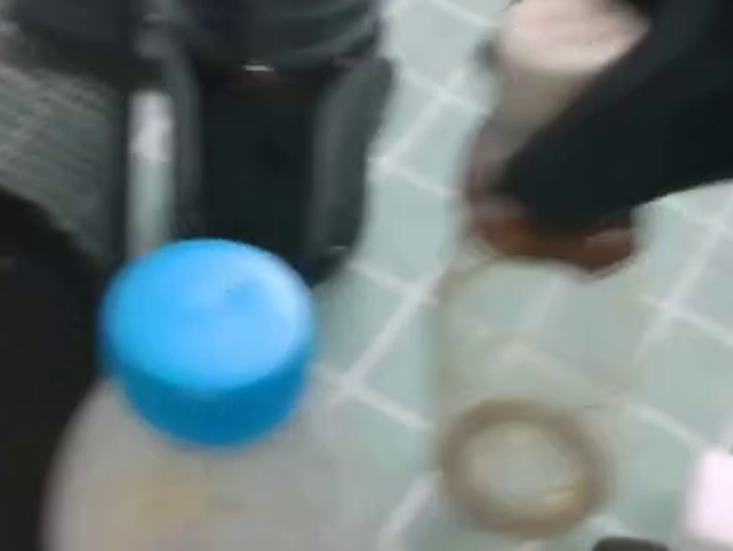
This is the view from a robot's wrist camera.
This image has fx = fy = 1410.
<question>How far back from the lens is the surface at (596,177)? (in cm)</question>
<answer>About 28.7 cm.</answer>
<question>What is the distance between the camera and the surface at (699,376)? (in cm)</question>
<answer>About 47.6 cm.</answer>
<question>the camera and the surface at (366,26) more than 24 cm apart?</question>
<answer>Yes.</answer>
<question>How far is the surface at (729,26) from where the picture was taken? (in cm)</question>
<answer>About 25.3 cm.</answer>
